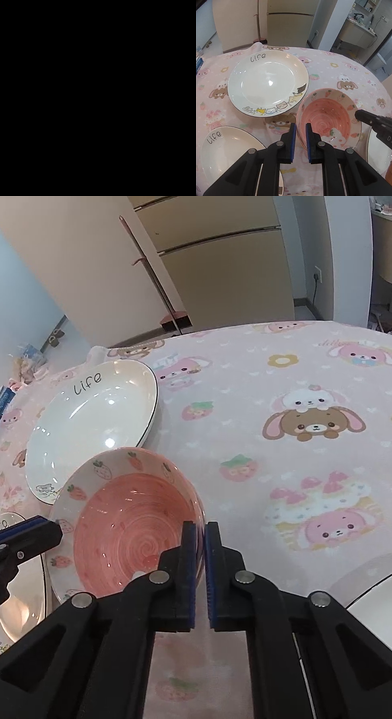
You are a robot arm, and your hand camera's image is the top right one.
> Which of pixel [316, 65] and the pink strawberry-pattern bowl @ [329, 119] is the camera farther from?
Pixel [316, 65]
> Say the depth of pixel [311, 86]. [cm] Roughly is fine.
24 centimeters
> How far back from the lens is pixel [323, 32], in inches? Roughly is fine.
41 inches
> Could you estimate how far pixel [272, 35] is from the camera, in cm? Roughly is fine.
90 centimeters
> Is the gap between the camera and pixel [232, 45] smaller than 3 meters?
Yes
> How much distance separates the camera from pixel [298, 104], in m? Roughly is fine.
0.22 meters
